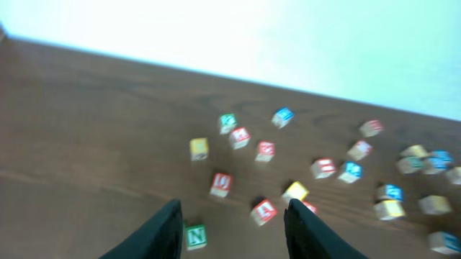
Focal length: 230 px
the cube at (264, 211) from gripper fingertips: 34.0 centimeters
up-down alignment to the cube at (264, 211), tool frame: 23.8 centimeters down
